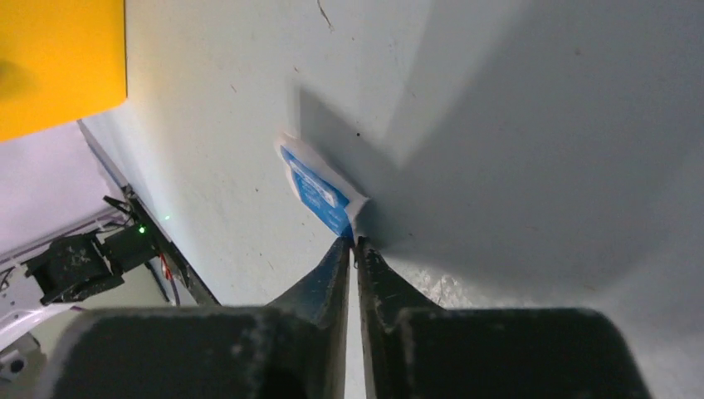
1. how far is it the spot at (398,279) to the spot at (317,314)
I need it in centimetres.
Approx. 3.1 cm.
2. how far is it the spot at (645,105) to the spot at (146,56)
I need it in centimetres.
Approx. 27.0 cm.
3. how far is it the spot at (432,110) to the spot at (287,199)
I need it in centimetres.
Approx. 10.7 cm.
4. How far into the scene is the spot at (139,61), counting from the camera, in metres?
Approx. 0.253 m.
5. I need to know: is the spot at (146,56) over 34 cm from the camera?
No.
